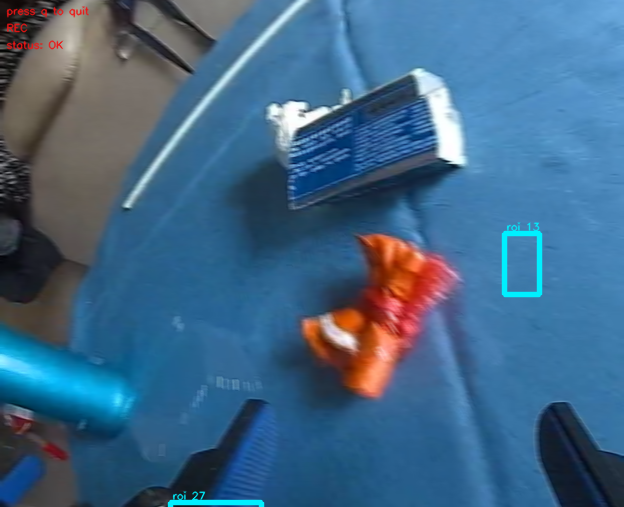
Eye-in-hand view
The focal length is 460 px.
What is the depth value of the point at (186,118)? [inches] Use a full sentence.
As far as I can tell, the point at (186,118) is 21.2 in from the camera.

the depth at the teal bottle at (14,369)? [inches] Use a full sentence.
Measured from the camera, the teal bottle at (14,369) is 11.4 in away.

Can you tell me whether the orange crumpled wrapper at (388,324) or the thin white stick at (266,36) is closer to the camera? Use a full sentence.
From the camera's viewpoint, the closer of the orange crumpled wrapper at (388,324) and the thin white stick at (266,36) is the orange crumpled wrapper.

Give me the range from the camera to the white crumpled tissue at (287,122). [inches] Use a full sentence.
The range from the camera to the white crumpled tissue at (287,122) is 10.9 in.

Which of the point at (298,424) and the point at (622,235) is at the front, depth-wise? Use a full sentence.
Of the point at (298,424) and the point at (622,235), the one in front from the camera's view is the point at (622,235).

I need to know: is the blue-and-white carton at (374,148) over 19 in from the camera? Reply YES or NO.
NO

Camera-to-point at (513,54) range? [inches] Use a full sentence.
Looking through the camera, the point at (513,54) is about 9.4 in away.

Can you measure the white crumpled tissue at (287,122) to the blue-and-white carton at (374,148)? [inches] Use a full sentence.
The real-world distance between the white crumpled tissue at (287,122) and the blue-and-white carton at (374,148) is approximately 3.0 in.

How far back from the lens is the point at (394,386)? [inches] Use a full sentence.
The estimated depth of the point at (394,386) from the camera is 7.9 in.

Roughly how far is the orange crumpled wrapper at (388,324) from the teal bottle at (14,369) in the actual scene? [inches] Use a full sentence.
The orange crumpled wrapper at (388,324) and the teal bottle at (14,369) sit about 11.2 in from each other.

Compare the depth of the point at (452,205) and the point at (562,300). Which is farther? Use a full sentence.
Checking the point at (452,205) against the point at (562,300), the farther from the camera turns out to be the point at (452,205).

